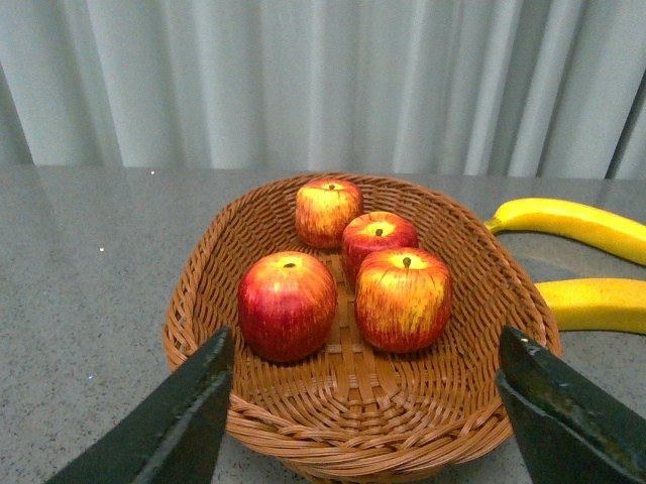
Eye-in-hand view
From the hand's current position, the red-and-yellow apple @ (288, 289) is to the left.
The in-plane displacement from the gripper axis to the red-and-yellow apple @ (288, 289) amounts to 0.031 m left and 0.082 m down.
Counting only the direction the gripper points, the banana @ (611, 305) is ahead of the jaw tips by 0.179 m.
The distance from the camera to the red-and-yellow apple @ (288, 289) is 0.257 m.
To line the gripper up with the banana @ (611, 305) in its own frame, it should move 0.225 m right and 0.132 m down.
